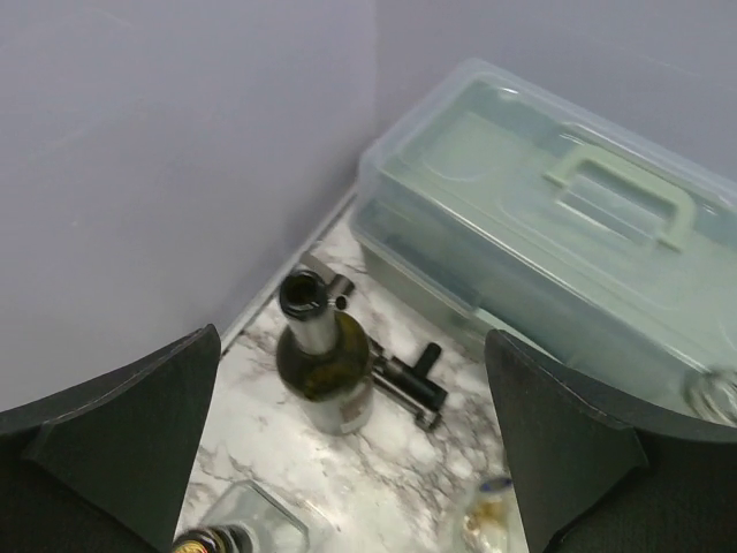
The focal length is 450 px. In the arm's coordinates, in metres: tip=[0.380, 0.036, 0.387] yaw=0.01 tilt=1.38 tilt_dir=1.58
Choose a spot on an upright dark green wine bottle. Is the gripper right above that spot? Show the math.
Upright dark green wine bottle: at (325, 366)
Spot straight below the gripper: (359, 470)
Gap right in the image ~ -0.023 m
Gap up in the image ~ 0.045 m
Image right, in the arm's axes = (cos(yaw), sin(yaw)) = (cos(0.01), sin(0.01)) = (1.000, 0.010)
Image up, in the arm's axes = (-sin(yaw), cos(yaw)) = (-0.010, 1.000)
Move = gap right * image right + gap up * image up = -0.023 * (1.000, 0.010) + 0.045 * (-0.010, 1.000) = (-0.023, 0.045) m
New position = tip + move = (0.380, 0.036) + (-0.023, 0.045) = (0.357, 0.081) m
Length of the move = sqrt((-0.023)**2 + 0.045**2) = 0.051 m
Lined up (within 0.02 m)? 0.051 >= 0.02, so no
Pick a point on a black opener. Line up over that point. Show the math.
Black opener: at (411, 381)
Spot straight below the gripper: (359, 470)
Gap right in the image ~ 0.056 m
Gap up in the image ~ 0.087 m
Image right, in the arm's axes = (cos(yaw), sin(yaw)) = (cos(0.01), sin(0.01)) = (1.000, 0.010)
Image up, in the arm's axes = (-sin(yaw), cos(yaw)) = (-0.010, 1.000)
Move = gap right * image right + gap up * image up = 0.056 * (1.000, 0.010) + 0.087 * (-0.010, 1.000) = (0.055, 0.088) m
New position = tip + move = (0.380, 0.036) + (0.055, 0.088) = (0.435, 0.124) m
Length of the move = sqrt(0.055**2 + 0.088**2) = 0.104 m
Already lined up (within 0.02 m)? 0.104 >= 0.02, so no
